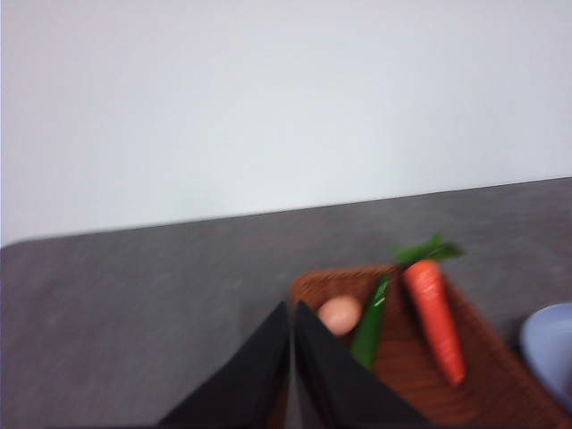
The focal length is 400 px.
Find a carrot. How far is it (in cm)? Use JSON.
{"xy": [435, 317], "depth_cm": 46.3}
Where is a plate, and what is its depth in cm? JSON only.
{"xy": [550, 349], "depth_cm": 47.6}
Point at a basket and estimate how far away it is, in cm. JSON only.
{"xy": [483, 393], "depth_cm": 40.6}
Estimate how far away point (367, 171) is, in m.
0.818
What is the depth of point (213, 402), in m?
0.073
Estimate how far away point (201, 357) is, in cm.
48.6
